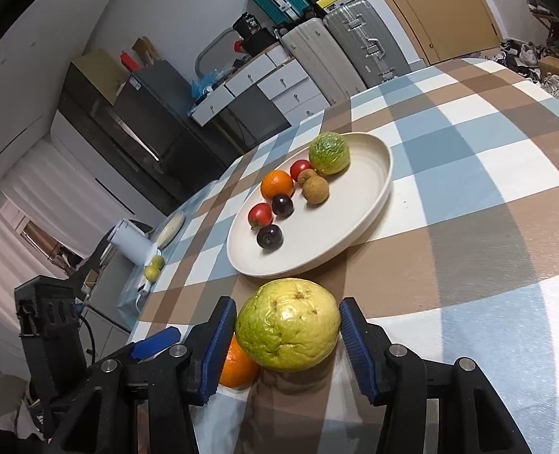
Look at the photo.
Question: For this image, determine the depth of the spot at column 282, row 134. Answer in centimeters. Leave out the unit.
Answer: 55.4

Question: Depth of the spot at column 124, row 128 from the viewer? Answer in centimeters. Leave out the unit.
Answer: 204.6

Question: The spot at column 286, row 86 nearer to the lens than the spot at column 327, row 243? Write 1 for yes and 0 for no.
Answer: 0

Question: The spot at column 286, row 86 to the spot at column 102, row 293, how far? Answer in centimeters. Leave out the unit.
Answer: 173.2

